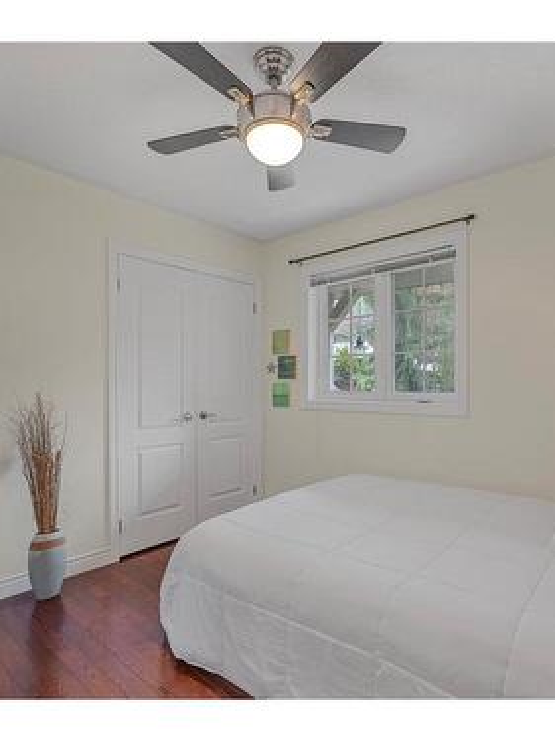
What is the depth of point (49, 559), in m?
2.264
